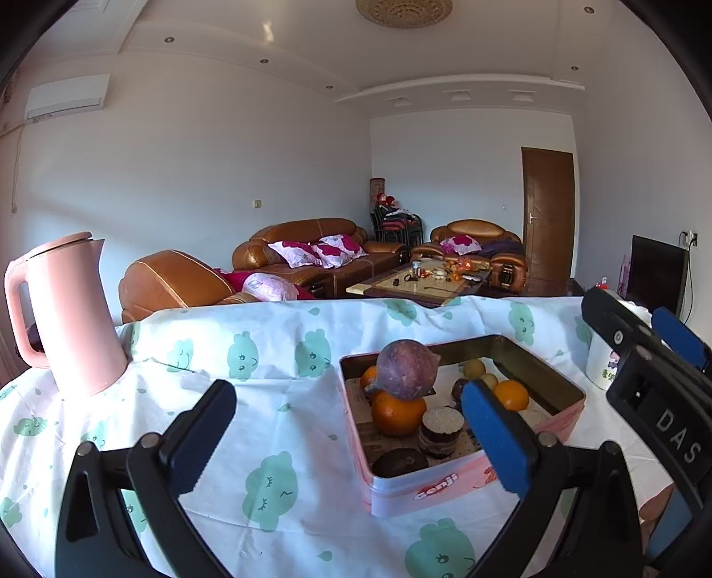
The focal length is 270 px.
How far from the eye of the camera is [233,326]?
332 mm

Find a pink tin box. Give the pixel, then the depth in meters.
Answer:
(427, 487), 0.133 meters

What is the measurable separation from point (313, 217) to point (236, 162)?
4.402 feet

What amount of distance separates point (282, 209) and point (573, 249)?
434.0 centimetres

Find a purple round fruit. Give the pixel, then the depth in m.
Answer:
[407, 369], 0.187 m

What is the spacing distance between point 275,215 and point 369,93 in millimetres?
2358

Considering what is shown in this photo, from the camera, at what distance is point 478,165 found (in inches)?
140.02

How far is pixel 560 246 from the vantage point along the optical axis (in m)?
3.250

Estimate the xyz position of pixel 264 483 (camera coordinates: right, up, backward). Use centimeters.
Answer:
(-6.3, -13.5, -16.6)

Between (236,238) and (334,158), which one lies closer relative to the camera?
(236,238)

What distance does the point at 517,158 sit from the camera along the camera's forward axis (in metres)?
3.195

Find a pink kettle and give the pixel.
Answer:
(67, 311)

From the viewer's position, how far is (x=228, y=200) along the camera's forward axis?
2.407m

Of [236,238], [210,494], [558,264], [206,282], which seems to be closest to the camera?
[210,494]

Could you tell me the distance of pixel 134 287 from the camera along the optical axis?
1214 mm

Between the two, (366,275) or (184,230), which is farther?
(366,275)

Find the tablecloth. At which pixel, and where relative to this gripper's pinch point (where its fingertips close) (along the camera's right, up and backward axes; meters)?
(276, 356), offset (-0.086, -0.029, -0.188)

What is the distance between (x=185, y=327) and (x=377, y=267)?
276.2cm

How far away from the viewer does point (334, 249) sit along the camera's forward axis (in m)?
2.894

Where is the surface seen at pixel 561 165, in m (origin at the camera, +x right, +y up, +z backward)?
(3.326, 2.155, -2.825)

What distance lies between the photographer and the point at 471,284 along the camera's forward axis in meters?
1.794
